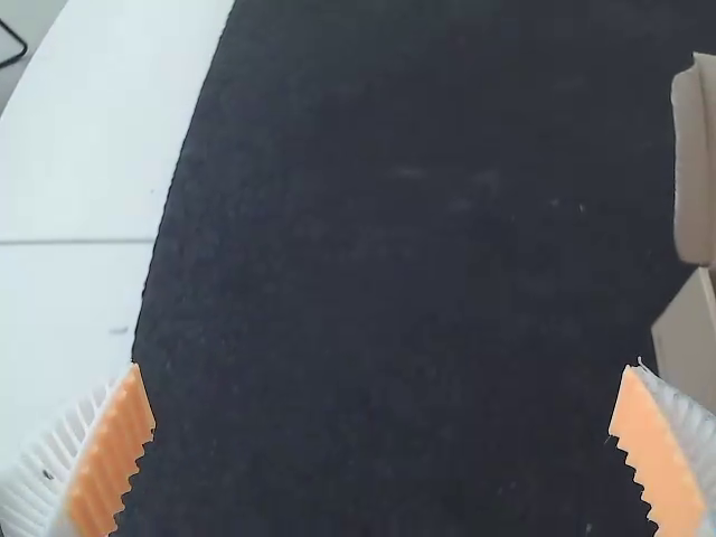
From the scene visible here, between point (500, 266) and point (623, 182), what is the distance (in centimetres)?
12.9

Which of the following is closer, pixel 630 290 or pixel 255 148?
pixel 630 290

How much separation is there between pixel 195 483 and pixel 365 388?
122 mm

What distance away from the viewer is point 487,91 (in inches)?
19.04

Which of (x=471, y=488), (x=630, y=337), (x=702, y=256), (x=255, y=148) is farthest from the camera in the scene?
(x=255, y=148)

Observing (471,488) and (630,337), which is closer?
(471,488)

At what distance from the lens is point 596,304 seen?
392 millimetres

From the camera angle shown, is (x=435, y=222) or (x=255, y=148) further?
(x=255, y=148)

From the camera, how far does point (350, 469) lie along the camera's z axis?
0.346m

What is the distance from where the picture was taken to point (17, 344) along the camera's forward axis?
393 millimetres

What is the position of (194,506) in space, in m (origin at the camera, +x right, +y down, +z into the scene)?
(-0.116, 0.137, 0.334)

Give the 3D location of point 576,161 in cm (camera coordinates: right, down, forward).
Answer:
(14.7, -9.1, 44.8)

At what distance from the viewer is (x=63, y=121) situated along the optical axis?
1.651 ft

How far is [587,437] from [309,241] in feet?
0.739

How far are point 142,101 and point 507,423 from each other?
41.3 centimetres

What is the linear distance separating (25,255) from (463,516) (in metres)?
0.394

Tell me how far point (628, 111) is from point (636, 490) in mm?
314

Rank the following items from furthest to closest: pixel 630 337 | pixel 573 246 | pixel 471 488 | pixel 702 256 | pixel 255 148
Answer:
1. pixel 255 148
2. pixel 573 246
3. pixel 630 337
4. pixel 471 488
5. pixel 702 256

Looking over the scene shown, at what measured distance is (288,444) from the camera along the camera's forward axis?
353mm

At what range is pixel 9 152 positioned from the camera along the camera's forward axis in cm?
48.9

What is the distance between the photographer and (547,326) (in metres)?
0.386

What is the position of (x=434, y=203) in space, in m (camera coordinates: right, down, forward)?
(0.034, -0.054, 0.431)

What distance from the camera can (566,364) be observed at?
37.4cm
